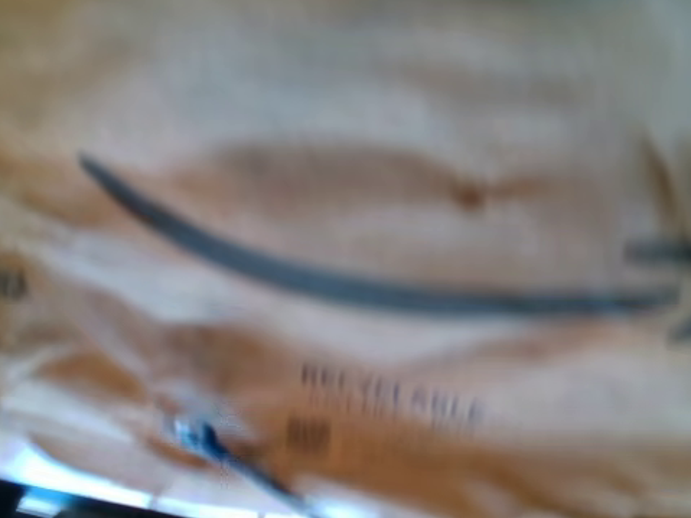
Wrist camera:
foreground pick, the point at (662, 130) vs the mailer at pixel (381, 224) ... The point at (662, 130)
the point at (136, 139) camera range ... 342mm
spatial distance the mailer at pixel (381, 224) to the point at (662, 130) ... 109mm
